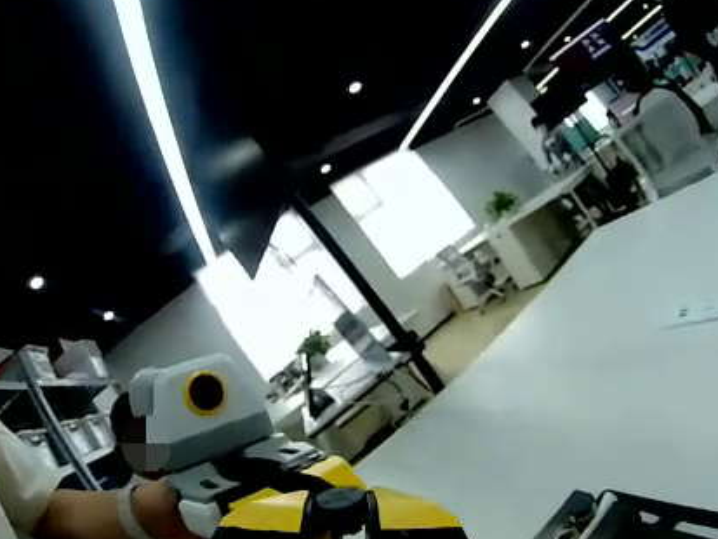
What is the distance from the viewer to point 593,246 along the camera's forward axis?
0.887 metres

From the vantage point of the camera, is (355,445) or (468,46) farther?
(468,46)

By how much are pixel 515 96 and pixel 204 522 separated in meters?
6.165

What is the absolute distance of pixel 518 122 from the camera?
16.989 feet

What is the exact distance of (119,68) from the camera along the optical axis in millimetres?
1665

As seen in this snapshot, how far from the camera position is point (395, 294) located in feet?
15.942

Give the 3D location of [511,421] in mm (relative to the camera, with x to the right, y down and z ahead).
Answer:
(216, 202, 447)

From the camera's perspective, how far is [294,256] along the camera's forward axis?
453.7 cm

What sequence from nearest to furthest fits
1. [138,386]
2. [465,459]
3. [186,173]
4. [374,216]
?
[138,386]
[465,459]
[186,173]
[374,216]

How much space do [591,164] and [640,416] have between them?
3887mm

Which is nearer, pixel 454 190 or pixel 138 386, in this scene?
pixel 138 386

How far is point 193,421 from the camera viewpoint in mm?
189

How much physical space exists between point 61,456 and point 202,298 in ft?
9.948

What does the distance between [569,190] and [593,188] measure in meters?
0.539

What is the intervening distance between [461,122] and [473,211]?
5.456 feet

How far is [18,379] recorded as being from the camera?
1.267 metres

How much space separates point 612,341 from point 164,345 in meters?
4.509

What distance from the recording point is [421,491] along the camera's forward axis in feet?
1.396

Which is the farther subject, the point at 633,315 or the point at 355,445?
the point at 355,445

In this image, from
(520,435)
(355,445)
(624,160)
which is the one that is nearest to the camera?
(520,435)

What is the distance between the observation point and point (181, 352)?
12.969 ft

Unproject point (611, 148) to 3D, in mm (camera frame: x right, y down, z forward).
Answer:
(2699, -1385, 3135)

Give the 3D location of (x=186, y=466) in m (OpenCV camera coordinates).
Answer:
(-0.104, 0.118, 0.182)
